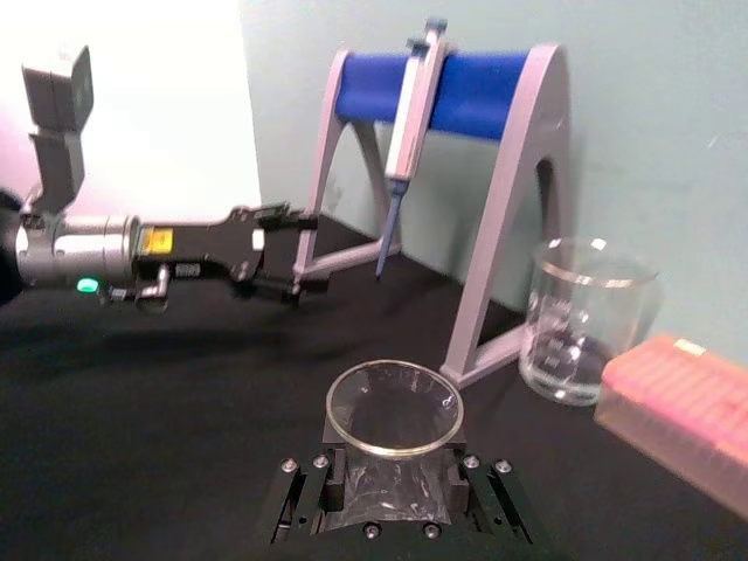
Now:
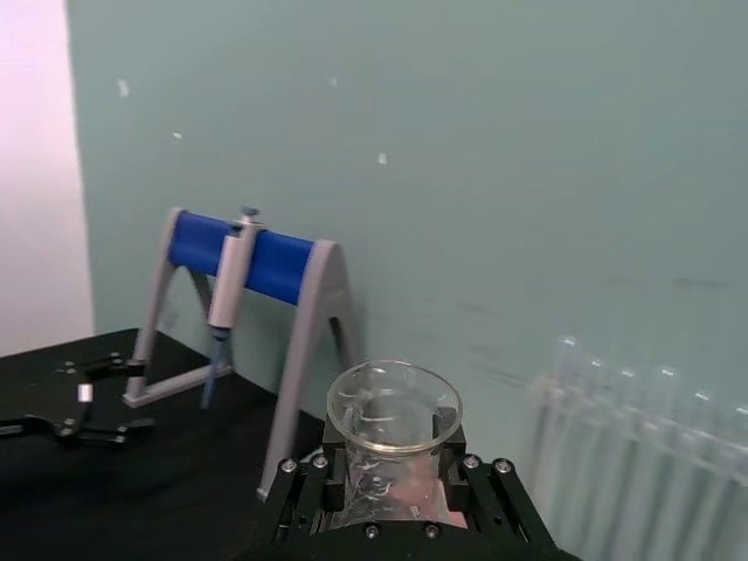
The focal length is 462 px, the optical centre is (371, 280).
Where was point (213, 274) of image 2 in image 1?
[389, 118]
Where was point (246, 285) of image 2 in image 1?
[430, 126]
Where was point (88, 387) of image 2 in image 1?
[262, 234]
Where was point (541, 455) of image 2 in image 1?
out of view
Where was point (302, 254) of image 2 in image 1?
[504, 75]
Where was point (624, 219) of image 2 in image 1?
out of view
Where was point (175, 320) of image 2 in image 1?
[338, 199]
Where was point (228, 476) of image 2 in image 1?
[404, 351]
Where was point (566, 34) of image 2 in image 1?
out of view
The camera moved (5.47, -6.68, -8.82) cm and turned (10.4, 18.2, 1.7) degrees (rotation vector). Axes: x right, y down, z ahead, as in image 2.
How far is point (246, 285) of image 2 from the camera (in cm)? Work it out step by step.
Same point in image 1: (430, 126)
Lens distortion: small
With the camera's turn undone = (430, 126) rotated by (-10.4, -18.2, -1.7) degrees = (279, 215)
Shift in y = 215 - 285 = -70 px
Pixels from centre = 215 - 280 = -65 px
Depth = (focal length · move down - pixels from centre · move ahead) / shift = (462 · (-6.68) - (-65) · (-8.82)) / (-70) = (-3086.16 - 573.3) / (-70) = -3659.46 / (-70) = 52.3 cm
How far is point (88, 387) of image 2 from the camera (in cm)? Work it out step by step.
Same point in image 1: (262, 234)
Lens distortion: small
With the camera's turn undone = (262, 234) rotated by (-10.4, -18.2, -1.7) degrees = (88, 324)
Shift in y = 324 - 387 = -63 px
Pixels from centre = 324 - 280 = 44 px
Depth = (focal length · move down - pixels from centre · move ahead) / shift = (462 · (-6.68) - 44 · (-8.82)) / (-63) = (-3086.16 - (-388.08)) / (-63) = -2698.08 / (-63) = 42.8 cm
